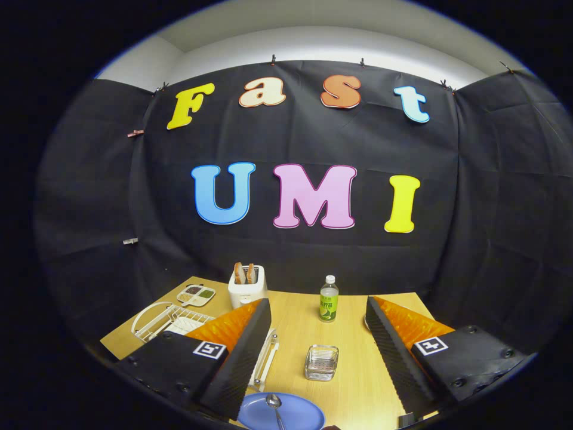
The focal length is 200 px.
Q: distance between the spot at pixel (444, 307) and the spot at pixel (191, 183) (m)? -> Roughly 1.549 m
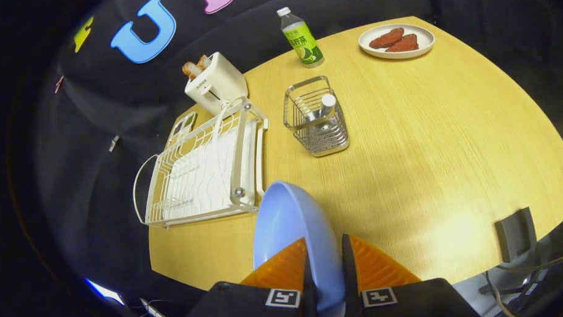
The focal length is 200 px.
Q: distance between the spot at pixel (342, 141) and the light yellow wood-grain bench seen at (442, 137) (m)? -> Roughly 0.158 m
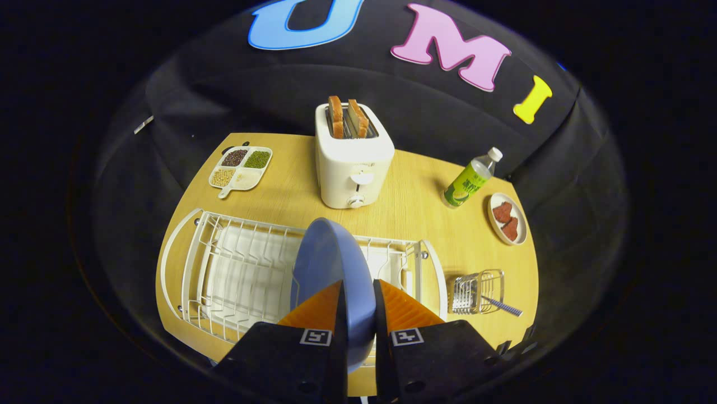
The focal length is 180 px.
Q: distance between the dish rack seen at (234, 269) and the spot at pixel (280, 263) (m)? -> Roughly 0.095 m
